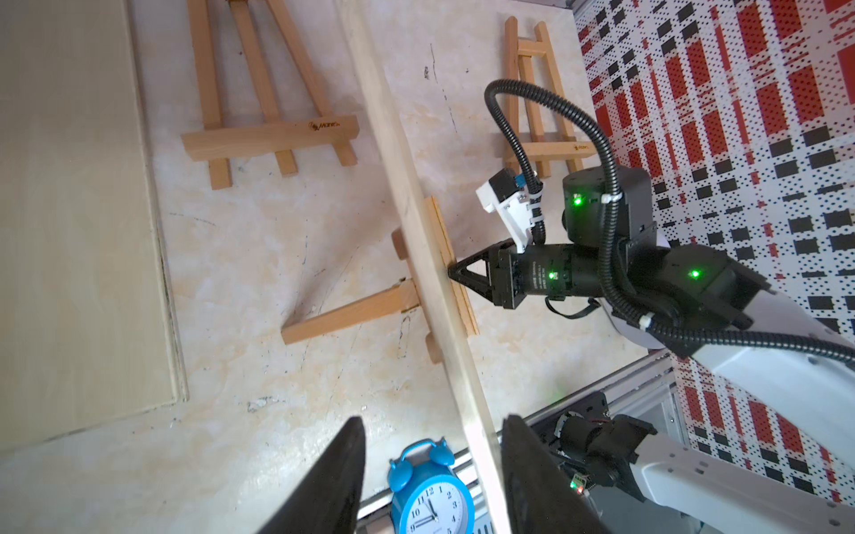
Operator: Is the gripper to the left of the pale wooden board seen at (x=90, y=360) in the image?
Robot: No.
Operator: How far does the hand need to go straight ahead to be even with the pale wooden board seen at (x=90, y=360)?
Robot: 0.17 m along the approach axis.
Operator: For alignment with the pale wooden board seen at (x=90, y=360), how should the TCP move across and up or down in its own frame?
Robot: It's 0.35 m to the left and 0.13 m down in the gripper's frame.
